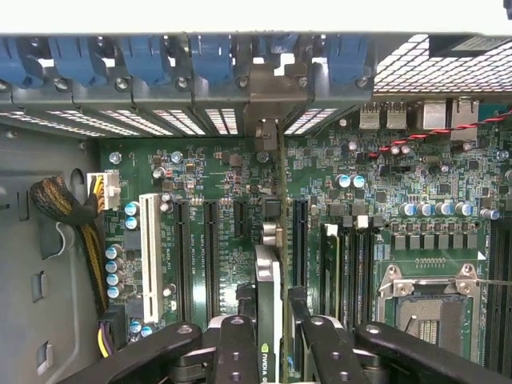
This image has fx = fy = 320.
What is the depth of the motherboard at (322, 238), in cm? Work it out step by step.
True span ≈ 27.4 cm
Opposite edges: (106, 233), (490, 243)
Span in the image = √((490 − 106)² + (243 − 233)²) = 384 px
Depth = focal length × true span ÷ span in the image = 320 × 27.4 ÷ 384 = 22.8 cm
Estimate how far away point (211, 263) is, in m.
0.220
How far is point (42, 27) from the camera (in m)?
0.065
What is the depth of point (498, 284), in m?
0.205
